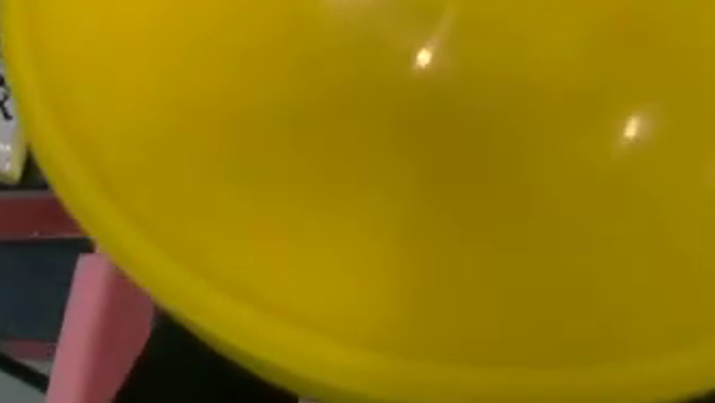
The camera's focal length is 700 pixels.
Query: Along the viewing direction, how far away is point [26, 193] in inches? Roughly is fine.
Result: 20 inches
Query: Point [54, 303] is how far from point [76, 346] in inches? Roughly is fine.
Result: 33 inches
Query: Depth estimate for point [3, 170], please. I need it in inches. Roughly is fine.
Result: 20 inches
